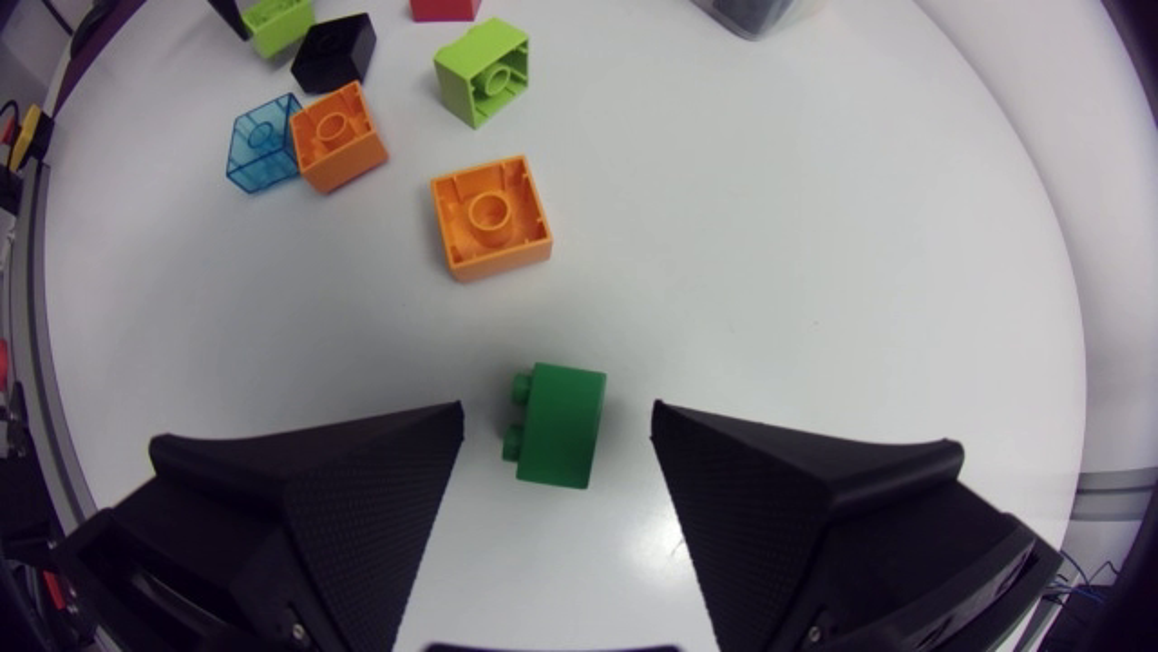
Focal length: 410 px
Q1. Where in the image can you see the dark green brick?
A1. x=558, y=426

